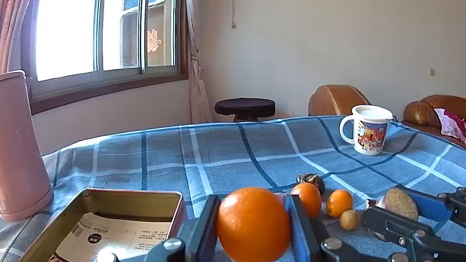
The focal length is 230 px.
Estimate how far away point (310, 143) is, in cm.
50.7
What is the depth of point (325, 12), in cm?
215.2
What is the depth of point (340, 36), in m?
2.21
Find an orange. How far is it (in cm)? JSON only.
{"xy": [252, 220], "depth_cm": 9.4}
